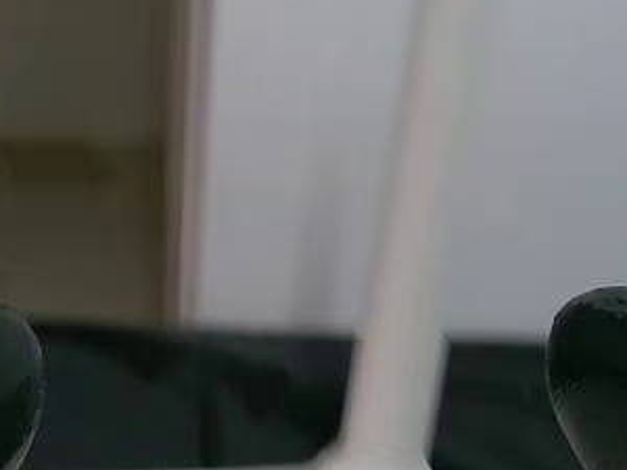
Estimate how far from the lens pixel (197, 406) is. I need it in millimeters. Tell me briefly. About 447 mm from the camera.
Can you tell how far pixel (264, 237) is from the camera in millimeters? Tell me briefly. That's 562 mm.
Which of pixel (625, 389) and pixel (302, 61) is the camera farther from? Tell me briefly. pixel (302, 61)
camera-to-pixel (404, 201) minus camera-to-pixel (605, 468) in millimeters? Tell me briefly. 227 mm.
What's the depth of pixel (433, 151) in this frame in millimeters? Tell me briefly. Around 304 mm.
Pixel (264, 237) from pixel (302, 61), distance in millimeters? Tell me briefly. Around 114 mm.
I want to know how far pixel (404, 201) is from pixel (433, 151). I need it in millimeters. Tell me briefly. 23 mm or so.
